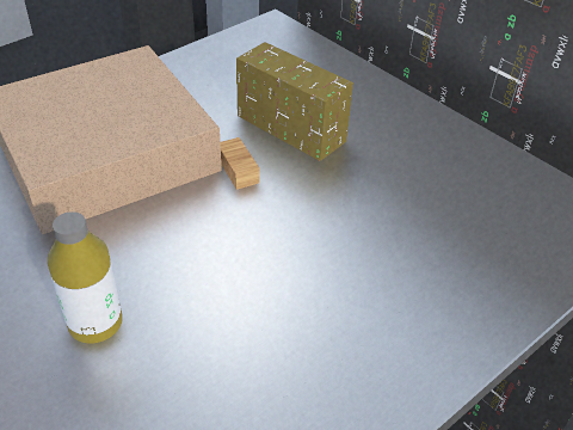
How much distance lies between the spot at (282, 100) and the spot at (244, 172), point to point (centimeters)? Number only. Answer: 11.8
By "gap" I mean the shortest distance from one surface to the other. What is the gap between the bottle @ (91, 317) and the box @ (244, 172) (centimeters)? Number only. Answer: 22.6
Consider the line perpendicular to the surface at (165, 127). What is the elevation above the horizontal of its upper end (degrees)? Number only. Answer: 90
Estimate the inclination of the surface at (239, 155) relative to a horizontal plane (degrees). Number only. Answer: 0
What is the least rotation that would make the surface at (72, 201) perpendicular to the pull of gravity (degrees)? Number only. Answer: 90
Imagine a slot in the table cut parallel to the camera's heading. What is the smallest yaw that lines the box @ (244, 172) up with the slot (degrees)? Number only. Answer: 26
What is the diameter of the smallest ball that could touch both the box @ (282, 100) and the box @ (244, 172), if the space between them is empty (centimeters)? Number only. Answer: 5.8
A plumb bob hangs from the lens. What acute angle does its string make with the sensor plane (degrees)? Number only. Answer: 44
